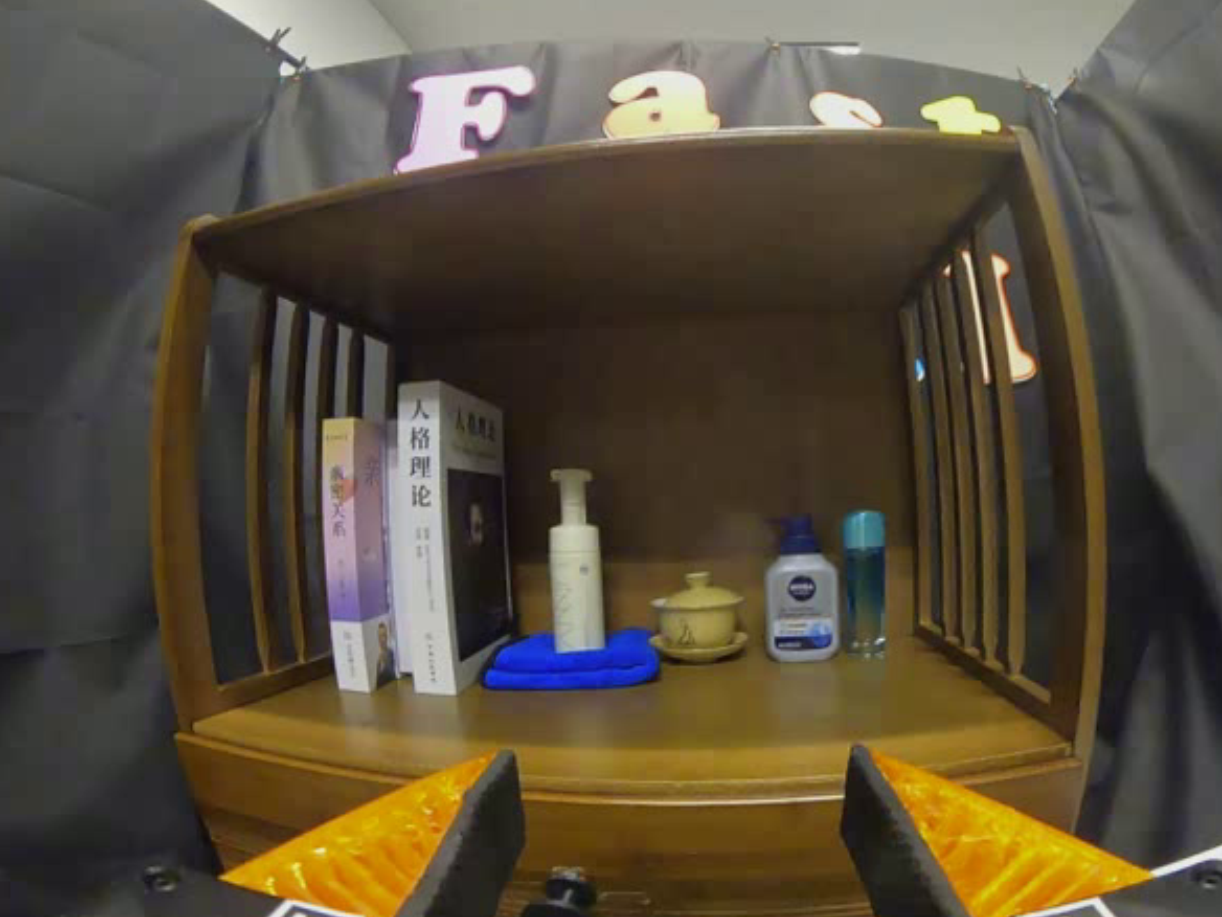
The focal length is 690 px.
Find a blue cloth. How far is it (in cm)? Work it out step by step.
Location: (526, 664)
Edge pixels: (487, 664), (657, 656)
Span in the image = √((657 − 487)² + (664 − 656)²) = 170 px
True span ≈ 13.3 cm
Depth = focal length × true span / span in the image = 690 × 13.3 / 170 = 54.0 cm
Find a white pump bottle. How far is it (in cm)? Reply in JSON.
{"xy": [572, 539], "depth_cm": 57.1}
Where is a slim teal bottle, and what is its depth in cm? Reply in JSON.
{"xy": [861, 532], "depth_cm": 56.6}
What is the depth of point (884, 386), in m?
0.668
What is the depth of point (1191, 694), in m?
0.811
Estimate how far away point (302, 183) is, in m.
1.120
